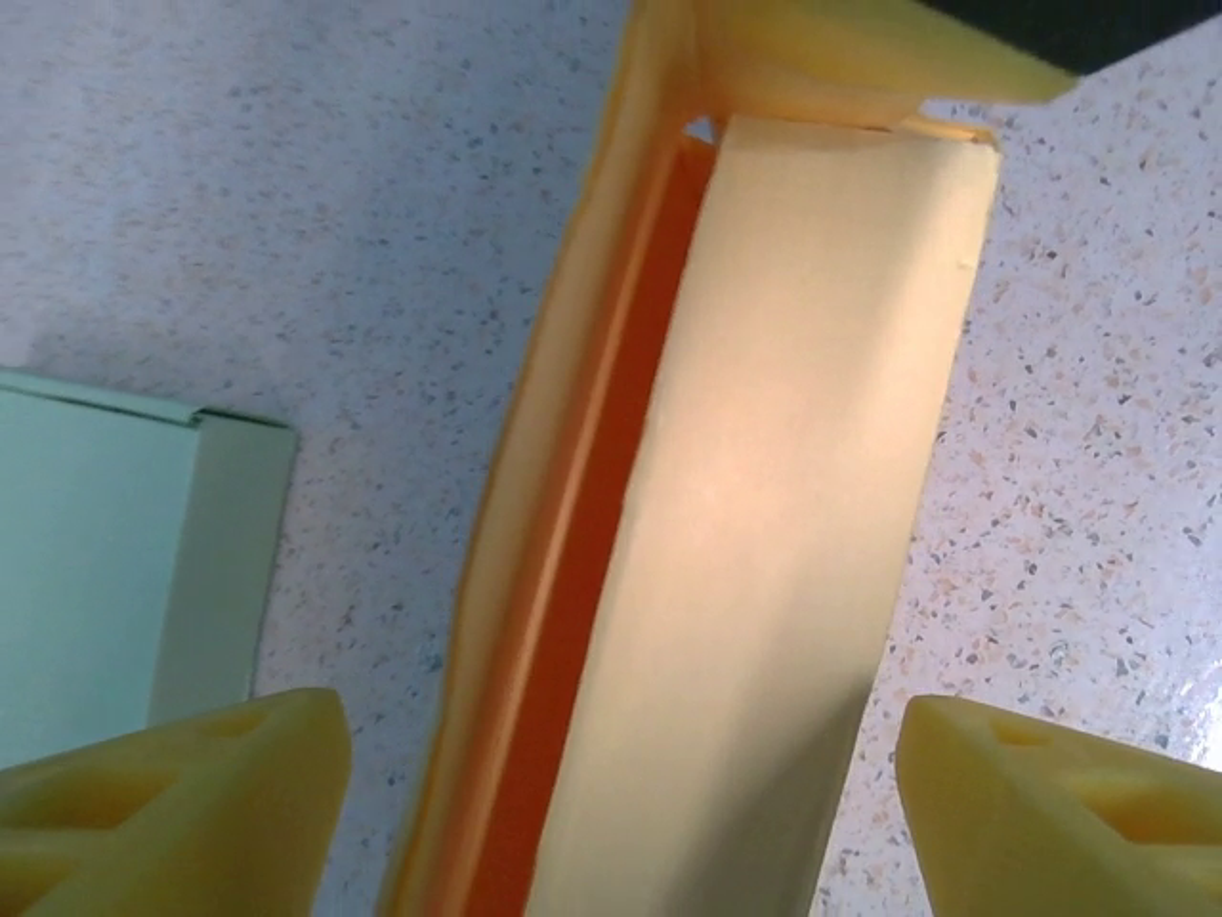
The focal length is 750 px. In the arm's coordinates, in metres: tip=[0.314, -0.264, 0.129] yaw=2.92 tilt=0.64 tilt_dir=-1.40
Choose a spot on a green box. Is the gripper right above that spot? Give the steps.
Green box: at (96, 574)
Spot straight below the gripper: (621, 730)
Error right in the picture: about -0.186 m
Error up in the picture: about 0.014 m
Picture right, in the arm's axes = (cos(yaw), sin(yaw)) = (cos(2.92), sin(2.92)) = (-0.976, 0.220)
Picture up, in the arm's axes = (-sin(yaw), cos(yaw)) = (-0.220, -0.976)
Move = error right * picture right + error up * picture up = -0.186 * (-0.976, 0.220) + 0.014 * (-0.220, -0.976) = (0.178, -0.055) m
Target = tip + move = (0.314, -0.264) + (0.178, -0.055) = (0.492, -0.319) m
Length of the move = sqrt(0.178^2 + (-0.055)^2) = 0.186 m
Lined up (within 0.02 m)? 0.186 >= 0.02, so no
